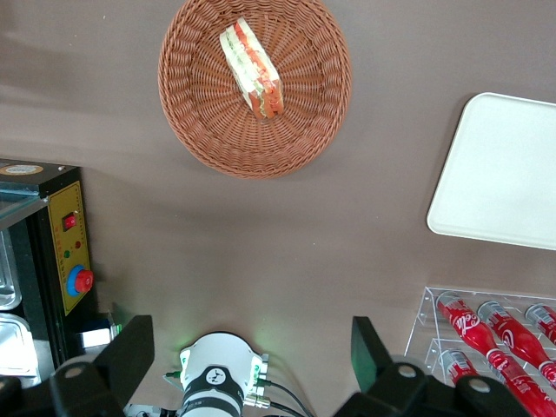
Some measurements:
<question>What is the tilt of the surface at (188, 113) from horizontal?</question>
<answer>approximately 58°</answer>
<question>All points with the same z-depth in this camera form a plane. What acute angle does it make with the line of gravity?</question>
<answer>approximately 69°</answer>
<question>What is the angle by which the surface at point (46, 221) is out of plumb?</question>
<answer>approximately 8°</answer>
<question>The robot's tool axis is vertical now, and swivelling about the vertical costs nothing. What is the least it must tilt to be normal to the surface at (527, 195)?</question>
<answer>approximately 0°</answer>
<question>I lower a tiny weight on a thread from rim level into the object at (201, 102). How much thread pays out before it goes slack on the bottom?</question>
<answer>approximately 1.7 inches</answer>
